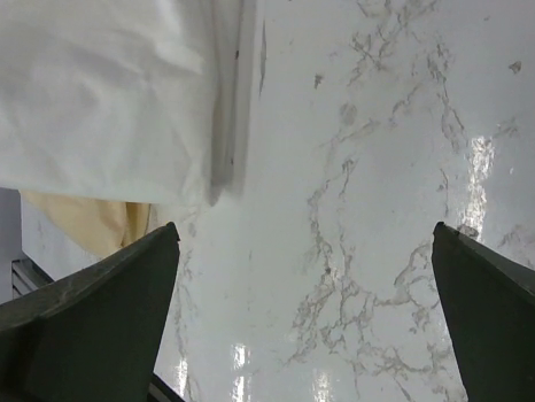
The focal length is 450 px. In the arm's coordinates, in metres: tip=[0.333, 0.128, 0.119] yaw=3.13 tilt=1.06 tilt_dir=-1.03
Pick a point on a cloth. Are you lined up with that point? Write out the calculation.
Cloth: pixel (94, 8)
Where the gripper would land if lowered straight down: (448, 211)
Error right in the picture ≈ -0.208 m
Error up in the picture ≈ 0.130 m
Picture right, in the arm's axes = (cos(yaw), sin(yaw)) = (cos(3.13), sin(3.13)) = (-1.000, 0.012)
Picture up, in the arm's axes = (-sin(yaw), cos(yaw)) = (-0.012, -1.000)
Move = error right × picture right + error up × picture up = -0.208 × (-1.000, 0.012) + 0.130 × (-0.012, -1.000) = (0.206, -0.132) m
New position = tip + move = (0.333, 0.128) + (0.206, -0.132) = (0.539, -0.004) m
Distance to move = √(0.206² + (-0.132)²) = 0.245 m
Lined up (within 0.02 m)? 0.245 ≥ 0.02, so no
